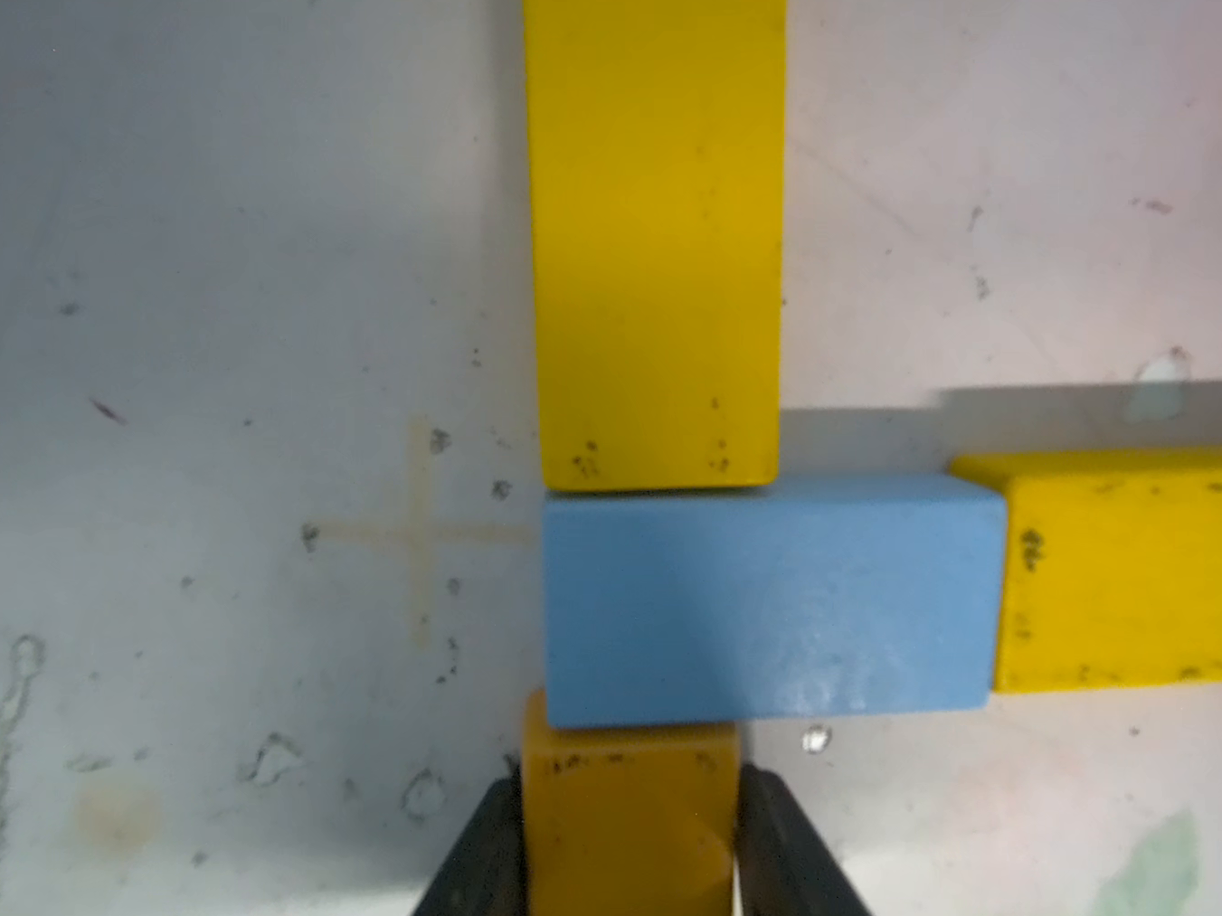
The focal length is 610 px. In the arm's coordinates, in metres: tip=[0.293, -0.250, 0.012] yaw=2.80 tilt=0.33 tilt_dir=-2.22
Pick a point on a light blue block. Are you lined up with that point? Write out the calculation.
Light blue block: at (766, 599)
Spot straight below the gripper: (637, 778)
Gap right in the image ≈ 0.015 m
Gap up in the image ≈ 0.034 m
Image right, in the arm's axes = (cos(yaw), sin(yaw)) = (cos(2.80), sin(2.80)) = (-0.942, 0.335)
Image up, in the arm's axes = (-sin(yaw), cos(yaw)) = (-0.335, -0.942)
Move = gap right * image right + gap up * image up = 0.015 * (-0.942, 0.335) + 0.034 * (-0.335, -0.942) = (-0.026, -0.027) m
Target = tip + move = (0.293, -0.250) + (-0.026, -0.027) = (0.267, -0.277) m
Distance to move = sqrt((-0.026)^2 + (-0.027)^2) = 0.037 m
Lined up (within 0.02 m)? 0.037 >= 0.02, so no
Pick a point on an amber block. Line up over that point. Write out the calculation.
Amber block: at (631, 844)
Spot straight below the gripper: (637, 778)
Gap right in the image ≈ -0.003 m
Gap up in the image ≈ 0.003 m
Image right, in the arm's axes = (cos(yaw), sin(yaw)) = (cos(2.80), sin(2.80)) = (-0.942, 0.335)
Image up, in the arm's axes = (-sin(yaw), cos(yaw)) = (-0.335, -0.942)
Move = gap right * image right + gap up * image up = -0.003 * (-0.942, 0.335) + 0.003 * (-0.335, -0.942) = (0.002, -0.004) m
Target = tip + move = (0.293, -0.250) + (0.002, -0.004) = (0.295, -0.254) m
Distance to move = sqrt(0.002^2 + (-0.004)^2) = 0.004 m
Lined up before the move (within 0.02 m)? 0.004 < 0.02, so yes
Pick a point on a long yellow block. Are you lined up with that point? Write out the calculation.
Long yellow block: at (654, 168)
Spot straight below the gripper: (637, 778)
Gap right in the image ≈ 0.000 m
Gap up in the image ≈ 0.081 m
Image right, in the arm's axes = (cos(yaw), sin(yaw)) = (cos(2.80), sin(2.80)) = (-0.942, 0.335)
Image up, in the arm's axes = (-sin(yaw), cos(yaw)) = (-0.335, -0.942)
Move = gap right * image right + gap up * image up = 0.000 * (-0.942, 0.335) + 0.081 * (-0.335, -0.942) = (-0.027, -0.076) m
Target = tip + move = (0.293, -0.250) + (-0.027, -0.076) = (0.266, -0.326) m
Distance to move = sqrt((-0.027)^2 + (-0.076)^2) = 0.081 m
Lined up (within 0.02 m)? 0.081 >= 0.02, so no
